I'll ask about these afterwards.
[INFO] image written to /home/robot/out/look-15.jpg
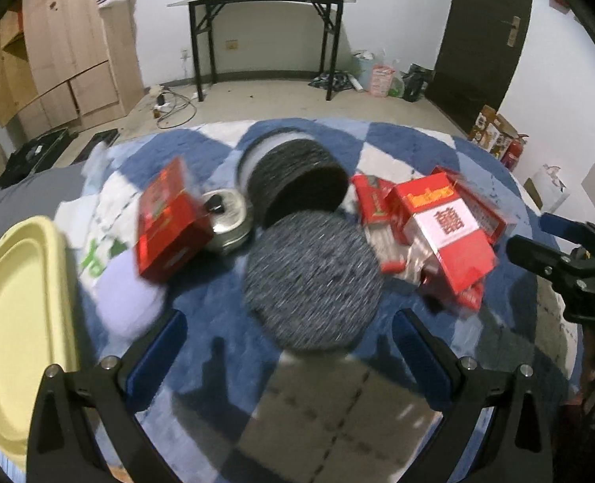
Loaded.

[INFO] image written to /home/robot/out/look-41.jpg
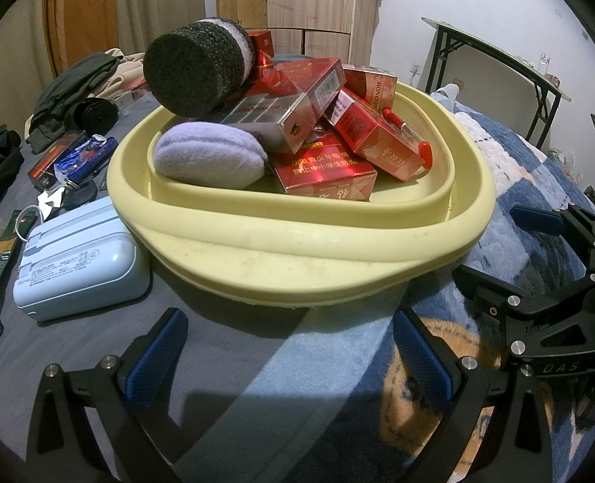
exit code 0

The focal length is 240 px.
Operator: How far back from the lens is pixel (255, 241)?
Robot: Approx. 79 millimeters.
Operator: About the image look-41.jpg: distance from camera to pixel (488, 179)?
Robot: Approx. 114 millimeters.
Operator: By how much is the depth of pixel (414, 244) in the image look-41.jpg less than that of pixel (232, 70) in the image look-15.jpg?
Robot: 1377 millimeters.
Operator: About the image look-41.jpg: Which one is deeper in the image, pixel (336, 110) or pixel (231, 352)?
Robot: Pixel (336, 110).
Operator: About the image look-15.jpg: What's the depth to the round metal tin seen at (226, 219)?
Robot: Approx. 159 millimeters.
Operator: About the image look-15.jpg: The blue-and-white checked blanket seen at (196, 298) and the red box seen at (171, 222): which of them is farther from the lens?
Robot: The blue-and-white checked blanket.
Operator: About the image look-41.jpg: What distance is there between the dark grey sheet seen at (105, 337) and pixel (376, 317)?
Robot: Approx. 145 millimeters.
